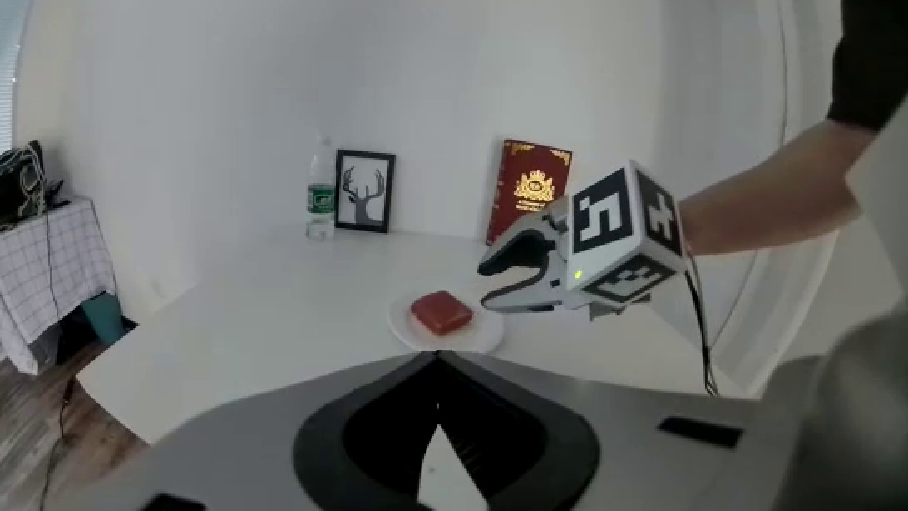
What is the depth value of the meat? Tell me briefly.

Around 12.4 inches.

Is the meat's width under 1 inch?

No

